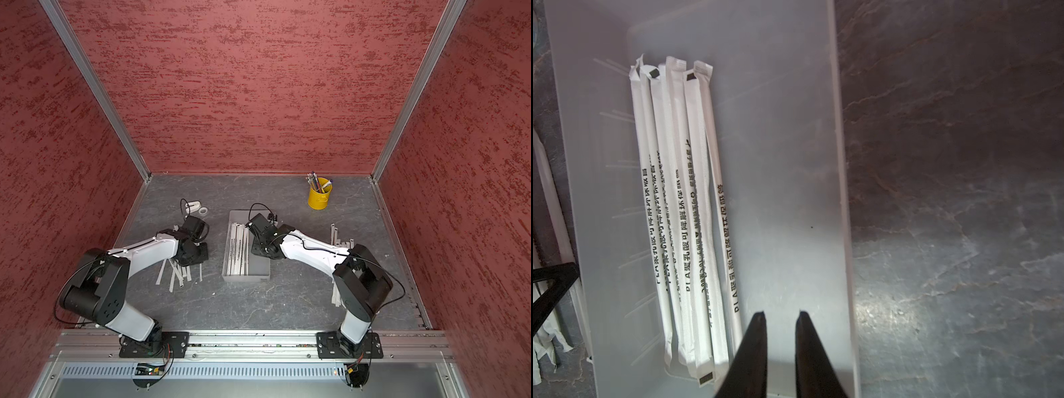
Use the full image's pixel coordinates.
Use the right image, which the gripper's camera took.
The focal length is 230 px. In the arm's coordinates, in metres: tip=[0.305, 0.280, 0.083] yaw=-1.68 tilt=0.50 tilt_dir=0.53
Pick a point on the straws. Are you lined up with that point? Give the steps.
Straws: pixel (682, 209)
Spot straight below the gripper: (810, 267)
Error right in the image ≈ -0.099 m
Error up in the image ≈ 0.035 m
Image right, in the arm's axes = (cos(yaw), sin(yaw)) = (cos(-1.68), sin(-1.68)) = (-0.109, -0.994)
Image up, in the arm's axes = (-sin(yaw), cos(yaw)) = (0.994, -0.109)
Move = error right * image right + error up * image up = -0.099 * (-0.109, -0.994) + 0.035 * (0.994, -0.109) = (0.046, 0.095) m
Target = tip + move = (0.305, 0.280) + (0.046, 0.095) = (0.351, 0.375) m
Length of the move = sqrt(0.046^2 + 0.095^2) = 0.106 m
Lined up (within 0.02 m)? 0.106 >= 0.02, so no
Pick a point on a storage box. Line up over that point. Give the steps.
Storage box: pixel (791, 140)
Spot straight below the gripper: (810, 267)
Error right in the image ≈ -0.015 m
Error up in the image ≈ 0.084 m
Image right, in the arm's axes = (cos(yaw), sin(yaw)) = (cos(-1.68), sin(-1.68)) = (-0.109, -0.994)
Image up, in the arm's axes = (-sin(yaw), cos(yaw)) = (0.994, -0.109)
Move = error right * image right + error up * image up = -0.015 * (-0.109, -0.994) + 0.084 * (0.994, -0.109) = (0.085, 0.006) m
Target = tip + move = (0.305, 0.280) + (0.085, 0.006) = (0.390, 0.286) m
Length of the move = sqrt(0.085^2 + 0.006^2) = 0.085 m
Already lined up (within 0.02 m)? 0.085 >= 0.02, so no
